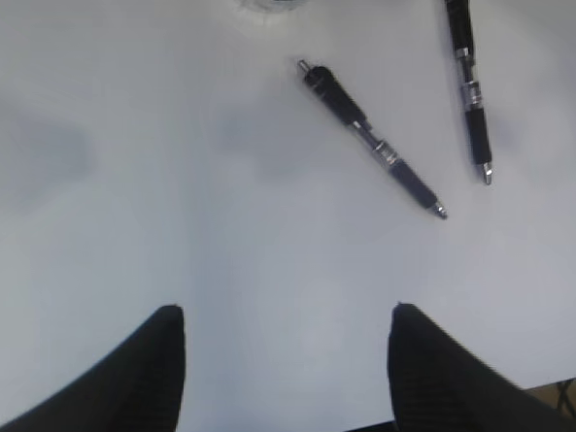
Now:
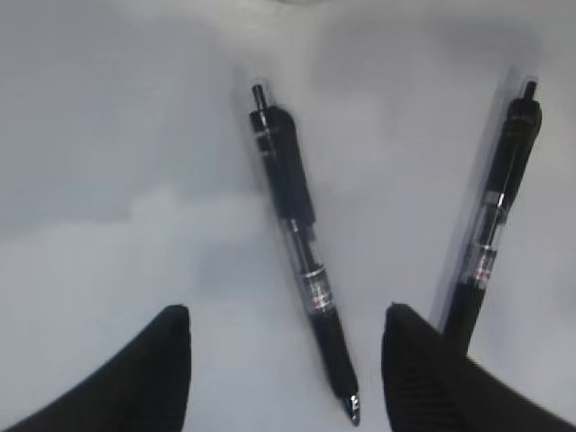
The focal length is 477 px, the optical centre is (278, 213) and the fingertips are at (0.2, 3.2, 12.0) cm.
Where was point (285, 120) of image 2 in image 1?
[324, 71]
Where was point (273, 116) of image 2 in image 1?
[317, 72]
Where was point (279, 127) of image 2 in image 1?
[323, 77]
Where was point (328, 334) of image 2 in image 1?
[404, 176]
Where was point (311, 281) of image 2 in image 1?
[380, 151]
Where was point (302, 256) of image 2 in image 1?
[370, 140]
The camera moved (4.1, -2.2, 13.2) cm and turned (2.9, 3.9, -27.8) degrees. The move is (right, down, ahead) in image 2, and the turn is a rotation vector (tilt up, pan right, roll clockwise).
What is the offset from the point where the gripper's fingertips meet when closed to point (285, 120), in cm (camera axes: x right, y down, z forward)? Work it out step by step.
Match in image 1: (324, 71)
Lens distortion: small
With the camera's turn undone = (324, 71) rotated by (-2.9, -3.9, 27.8) degrees = (346, 126)
Disparity in x = 346 − 285 = 61 px
Pixels from centre = 346 − 278 = 68 px
Depth = (focal length × move right − pixels from centre × move ahead) ÷ disparity = (477 × 4.1 − 68 × 13.2) ÷ 61 = (1955.7 − 897.6) ÷ 61 = 1058.1 ÷ 61 = 17.3 cm
Right of the camera = (x − centre x) × depth ÷ focal length = (285 − 278) × 17.3 ÷ 477 = 0.3 cm
Down from the camera = (y − centre y) × depth ÷ focal length = (120 − 213) × 17.3 ÷ 477 = -3.4 cm
From the fingertips = (right, down, depth) − fingertips = (0.3, -3.4, 17.3) − (0.2, 3.2, 12.0) = (0.1, -6.6, 5.3) cm
Between the fingers? no
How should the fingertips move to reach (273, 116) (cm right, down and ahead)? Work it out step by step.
Match in image 1: (317, 72)
Lens distortion: small
With the camera's turn undone = (317, 72) rotated by (-2.9, -3.9, 27.8) degrees = (340, 124)
Disparity in x = 340 − 273 = 67 px
Pixels from centre = 340 − 278 = 62 px
Depth = (focal length × move right − pixels from centre × move ahead) ÷ disparity = (477 × 4.1 − 62 × 13.2) ÷ 67 = (1955.7 − 818.4) ÷ 67 = 1137.3 ÷ 67 = 17.0 cm
Right of the camera = (x − centre x) × depth ÷ focal length = (273 − 278) × 17.0 ÷ 477 = -0.2 cm
Down from the camera = (y − centre y) × depth ÷ focal length = (116 − 213) × 17.0 ÷ 477 = -3.5 cm
From the fingertips = (right, down, depth) − fingertips = (-0.2, -3.5, 17.0) − (0.2, 3.2, 12.0) = (-0.4, -6.7, 5.0) cm
Between the fingers? no
